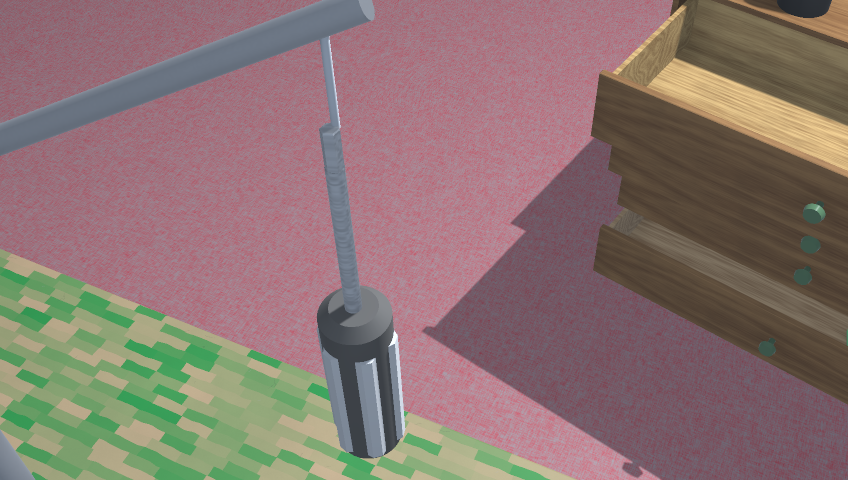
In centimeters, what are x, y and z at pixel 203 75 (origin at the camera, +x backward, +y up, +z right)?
(-16.8, 3.0, -4.0)

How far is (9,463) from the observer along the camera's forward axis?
294mm

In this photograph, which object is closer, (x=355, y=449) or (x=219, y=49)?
(x=219, y=49)

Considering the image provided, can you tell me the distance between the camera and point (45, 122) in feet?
0.592

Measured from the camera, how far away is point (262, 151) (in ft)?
7.240

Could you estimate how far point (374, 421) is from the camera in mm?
237

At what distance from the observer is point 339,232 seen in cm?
19.5

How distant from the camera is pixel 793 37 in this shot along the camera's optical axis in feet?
4.668

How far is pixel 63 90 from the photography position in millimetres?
2387

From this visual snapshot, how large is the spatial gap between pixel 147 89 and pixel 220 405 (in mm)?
556

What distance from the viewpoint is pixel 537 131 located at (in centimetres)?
222.8

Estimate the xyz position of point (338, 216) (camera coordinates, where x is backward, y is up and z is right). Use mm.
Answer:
(-191, 5, -18)

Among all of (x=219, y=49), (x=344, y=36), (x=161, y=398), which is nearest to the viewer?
(x=219, y=49)

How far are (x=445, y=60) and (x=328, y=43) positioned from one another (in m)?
2.310

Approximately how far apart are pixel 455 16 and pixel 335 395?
2.428 meters

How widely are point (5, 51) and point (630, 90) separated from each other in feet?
6.243

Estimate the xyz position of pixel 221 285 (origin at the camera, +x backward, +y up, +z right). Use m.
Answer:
(-1.927, -0.095, -0.424)

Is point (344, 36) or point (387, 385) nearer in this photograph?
point (387, 385)

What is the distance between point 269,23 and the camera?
0.161 metres

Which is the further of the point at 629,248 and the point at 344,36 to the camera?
the point at 344,36

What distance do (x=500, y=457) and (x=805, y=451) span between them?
1173mm

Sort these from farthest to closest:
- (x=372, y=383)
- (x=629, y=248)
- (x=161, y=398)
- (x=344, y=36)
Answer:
(x=344, y=36), (x=629, y=248), (x=161, y=398), (x=372, y=383)

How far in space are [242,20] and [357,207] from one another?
2.709 feet
